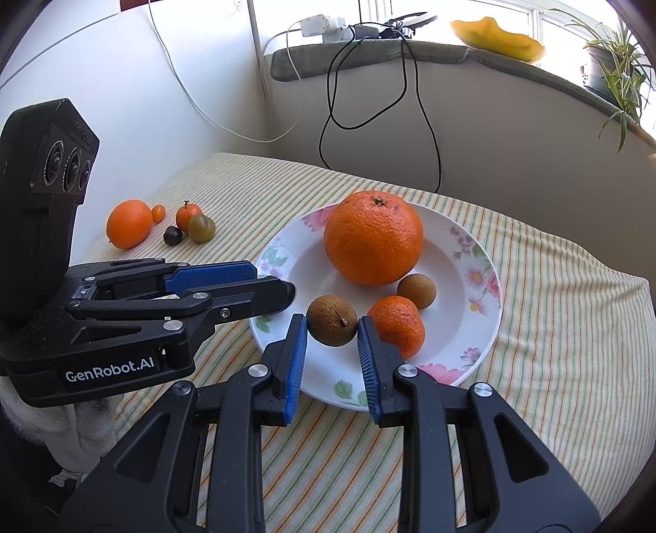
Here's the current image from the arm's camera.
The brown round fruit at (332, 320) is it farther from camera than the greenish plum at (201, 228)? No
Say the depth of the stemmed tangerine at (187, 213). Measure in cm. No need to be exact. 27
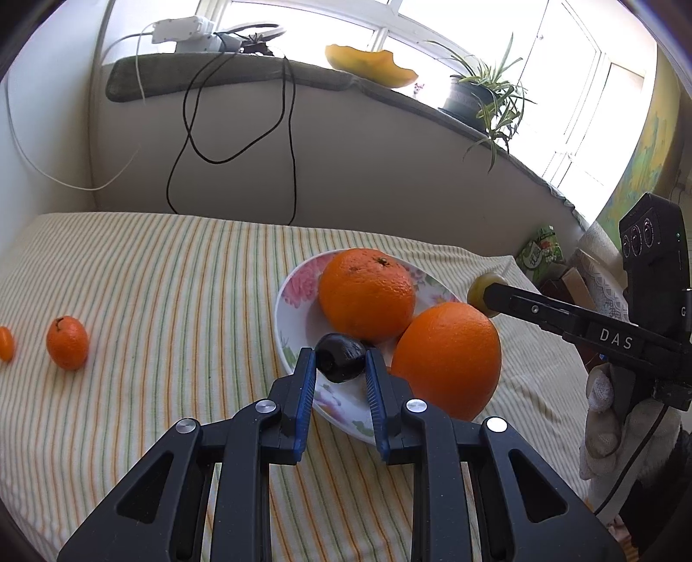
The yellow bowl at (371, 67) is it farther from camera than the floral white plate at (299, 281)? Yes
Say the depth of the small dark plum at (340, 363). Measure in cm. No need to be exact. 11
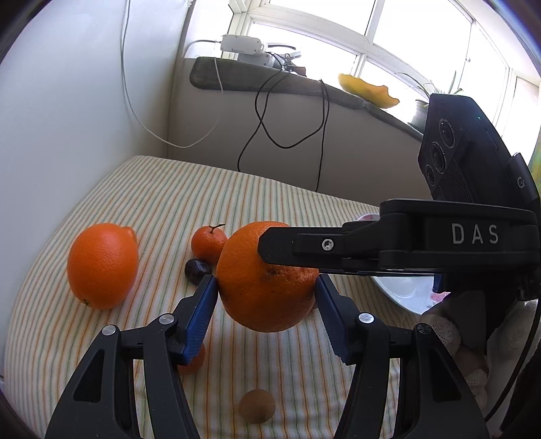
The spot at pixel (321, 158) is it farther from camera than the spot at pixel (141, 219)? Yes
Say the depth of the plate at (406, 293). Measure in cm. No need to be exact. 22
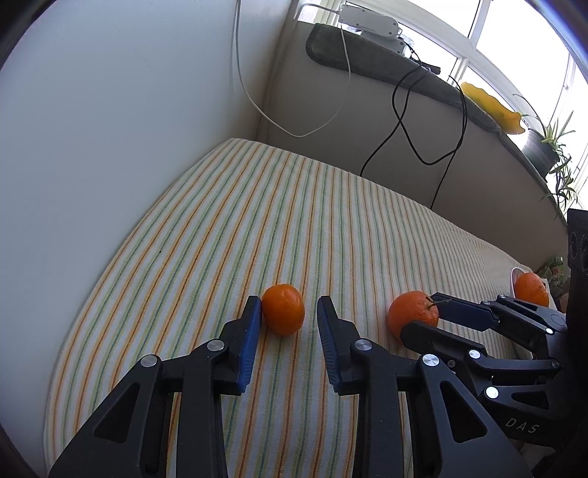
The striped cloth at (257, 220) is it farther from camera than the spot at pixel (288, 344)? Yes
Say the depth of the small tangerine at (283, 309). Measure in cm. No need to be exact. 11
